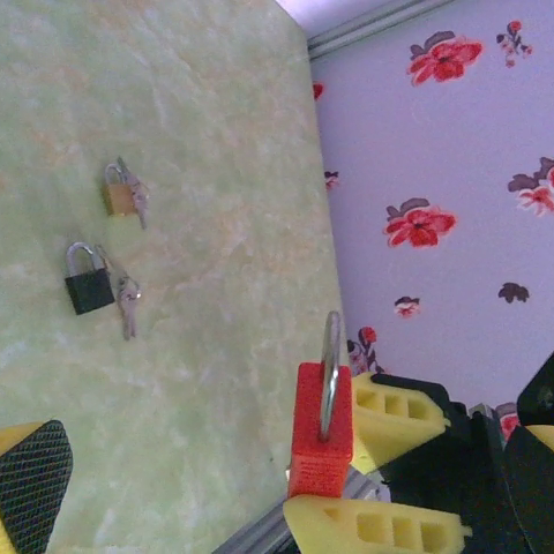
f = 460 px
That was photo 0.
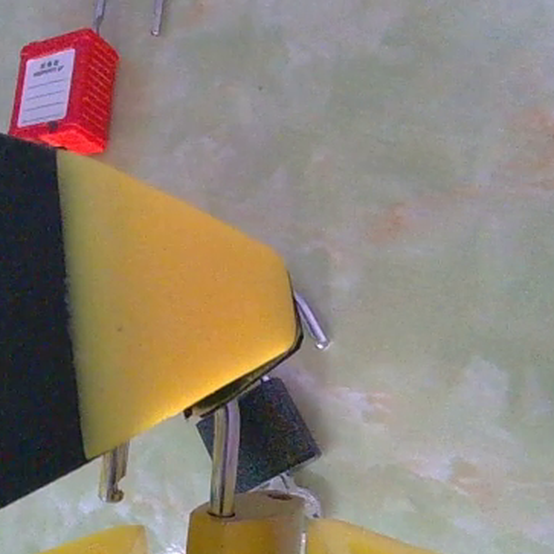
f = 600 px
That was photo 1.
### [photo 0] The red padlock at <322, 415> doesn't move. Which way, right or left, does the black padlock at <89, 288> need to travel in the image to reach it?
Right

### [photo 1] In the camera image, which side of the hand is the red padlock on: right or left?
Left

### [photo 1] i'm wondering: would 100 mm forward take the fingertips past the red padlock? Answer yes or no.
No

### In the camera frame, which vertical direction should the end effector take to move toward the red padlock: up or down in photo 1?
Up

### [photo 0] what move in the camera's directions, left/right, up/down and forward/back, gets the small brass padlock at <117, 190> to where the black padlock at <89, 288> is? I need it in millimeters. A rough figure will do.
Left by 5 mm / down by 79 mm / back by 40 mm

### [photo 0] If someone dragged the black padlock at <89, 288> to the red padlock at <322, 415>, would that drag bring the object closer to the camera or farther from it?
Closer

